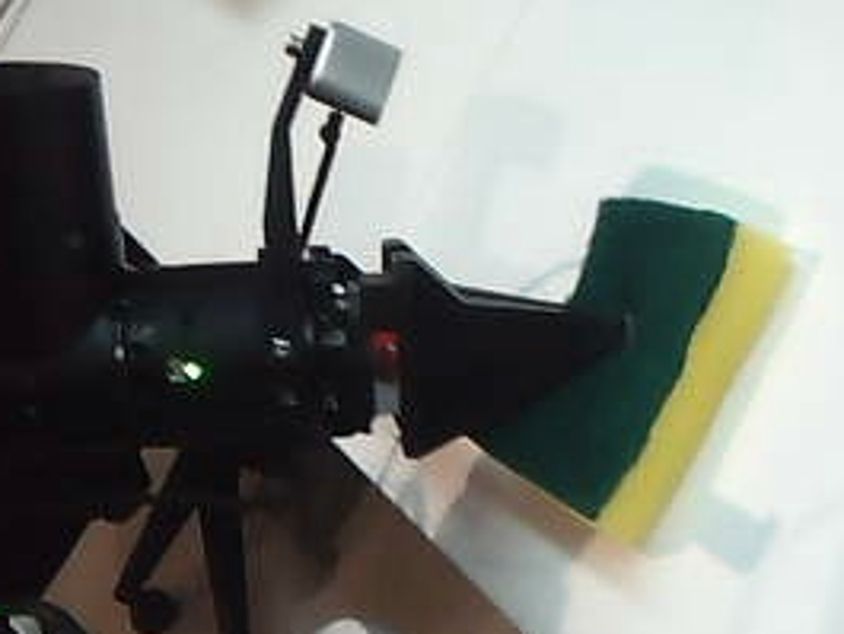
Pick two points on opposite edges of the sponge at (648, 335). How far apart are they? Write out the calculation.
True span ≈ 10.5 cm
Edges: (564, 505), (711, 211)
Span in the image = √((711 - 564)² + (505 - 211)²) = 329 px
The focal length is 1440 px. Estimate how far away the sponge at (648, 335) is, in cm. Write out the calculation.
Distance from the camera = focal length × true span / span in the image = 1440 × 10.5 / 329 = 46.0 cm
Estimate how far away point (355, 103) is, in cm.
41.9
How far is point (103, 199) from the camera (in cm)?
42.0
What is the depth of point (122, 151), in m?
0.901
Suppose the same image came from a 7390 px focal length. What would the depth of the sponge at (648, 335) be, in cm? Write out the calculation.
Distance from the camera = focal length × true span / span in the image = 7390 × 10.5 / 329 = 235.9 cm
